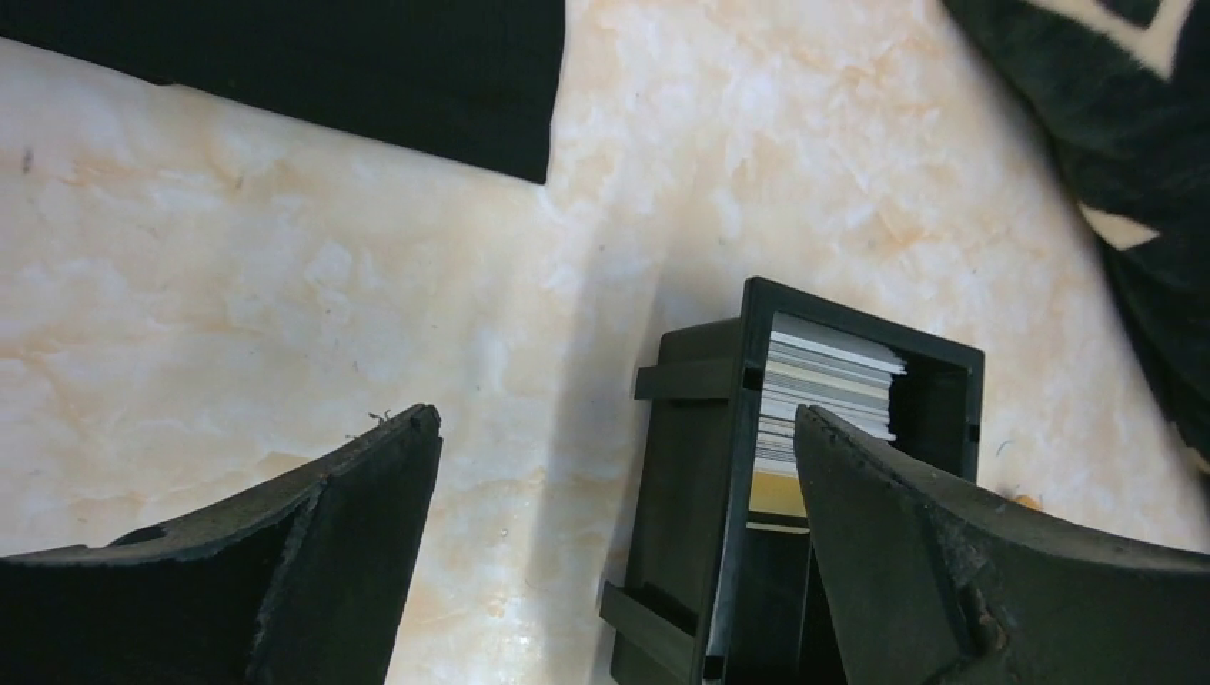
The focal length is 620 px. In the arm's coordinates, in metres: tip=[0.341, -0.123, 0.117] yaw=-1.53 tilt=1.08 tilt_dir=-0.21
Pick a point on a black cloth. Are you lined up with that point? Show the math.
Black cloth: pixel (425, 74)
Going straight down, the gripper lands at: (504, 428)
Gap right in the picture ~ -0.040 m
Gap up in the picture ~ 0.132 m
Picture right, in the arm's axes = (cos(yaw), sin(yaw)) = (cos(-1.53), sin(-1.53)) = (0.041, -0.999)
Picture up, in the arm's axes = (-sin(yaw), cos(yaw)) = (0.999, 0.041)
Move = gap right * picture right + gap up * picture up = -0.040 * (0.041, -0.999) + 0.132 * (0.999, 0.041) = (0.130, 0.045) m
New position = tip + move = (0.341, -0.123) + (0.130, 0.045) = (0.471, -0.078) m
Distance to move = sqrt(0.130**2 + 0.045**2) = 0.138 m
Lined up (within 0.02 m)? 0.138 >= 0.02, so no
